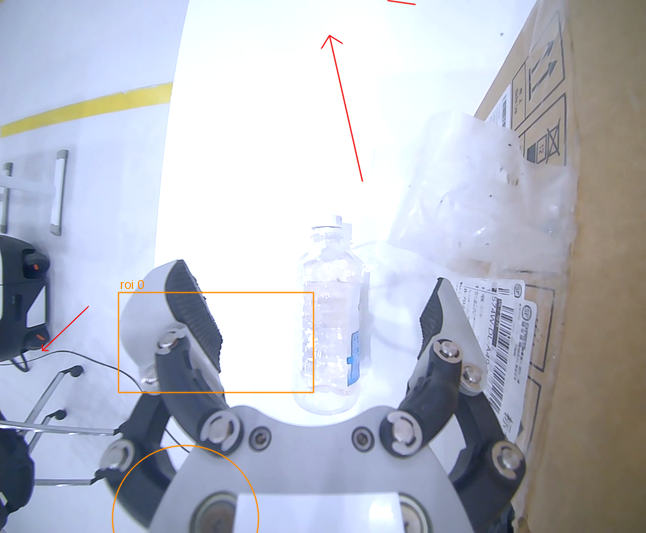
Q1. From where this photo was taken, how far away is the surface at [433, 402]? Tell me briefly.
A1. 70 mm.

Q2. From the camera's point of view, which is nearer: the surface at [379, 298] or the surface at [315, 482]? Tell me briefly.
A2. the surface at [315, 482]

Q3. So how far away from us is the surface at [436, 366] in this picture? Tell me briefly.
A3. I'd say 80 mm.

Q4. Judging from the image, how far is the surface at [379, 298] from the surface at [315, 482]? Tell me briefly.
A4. Just about 209 mm.

